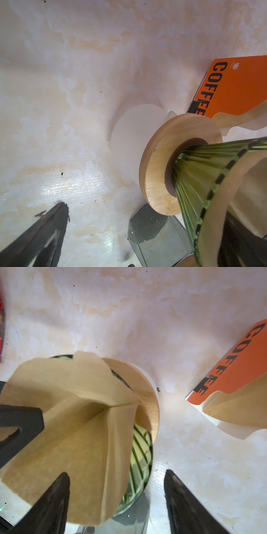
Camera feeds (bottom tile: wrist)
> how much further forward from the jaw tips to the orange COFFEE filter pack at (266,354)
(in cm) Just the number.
4.9
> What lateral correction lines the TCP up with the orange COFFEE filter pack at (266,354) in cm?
right 11.4
